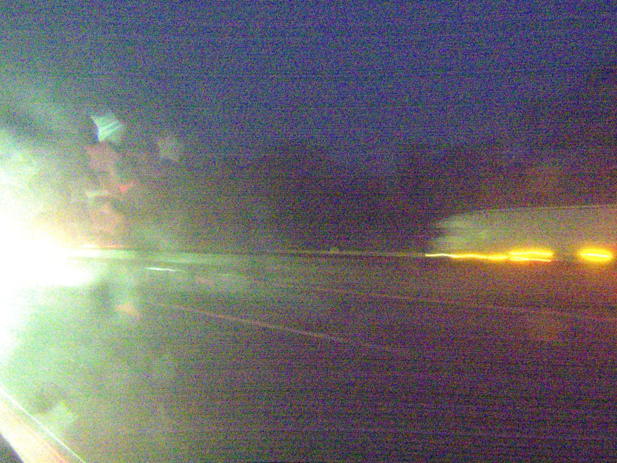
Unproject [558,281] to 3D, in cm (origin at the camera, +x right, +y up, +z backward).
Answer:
(506, -99, -819)

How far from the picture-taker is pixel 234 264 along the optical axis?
13993 mm

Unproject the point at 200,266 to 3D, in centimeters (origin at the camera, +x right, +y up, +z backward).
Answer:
(-429, -133, -1502)

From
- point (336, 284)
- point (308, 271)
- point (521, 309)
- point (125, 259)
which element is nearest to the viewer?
point (521, 309)

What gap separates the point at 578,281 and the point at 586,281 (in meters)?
0.14

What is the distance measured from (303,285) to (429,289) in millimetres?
3638

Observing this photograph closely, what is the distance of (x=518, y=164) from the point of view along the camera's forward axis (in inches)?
1733

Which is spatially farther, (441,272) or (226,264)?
(226,264)

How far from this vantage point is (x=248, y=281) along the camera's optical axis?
12271mm

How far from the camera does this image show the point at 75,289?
10712mm

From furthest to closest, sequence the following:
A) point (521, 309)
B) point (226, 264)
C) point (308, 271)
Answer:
point (226, 264) > point (308, 271) > point (521, 309)

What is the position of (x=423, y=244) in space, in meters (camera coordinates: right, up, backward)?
(13.32, -1.47, -45.73)

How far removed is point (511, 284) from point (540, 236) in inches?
806

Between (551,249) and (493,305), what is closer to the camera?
(493,305)

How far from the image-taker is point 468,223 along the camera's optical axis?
94.0 ft

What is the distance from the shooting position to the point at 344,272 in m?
11.1

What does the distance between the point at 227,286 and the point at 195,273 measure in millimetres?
4442

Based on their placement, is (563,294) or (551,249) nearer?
(563,294)

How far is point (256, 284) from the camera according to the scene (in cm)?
1151

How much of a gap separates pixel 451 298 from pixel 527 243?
20.6 m

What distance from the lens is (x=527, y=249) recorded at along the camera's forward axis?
86.8 feet

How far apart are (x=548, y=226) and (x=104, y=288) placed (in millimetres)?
26168

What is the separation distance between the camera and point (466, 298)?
9007 millimetres
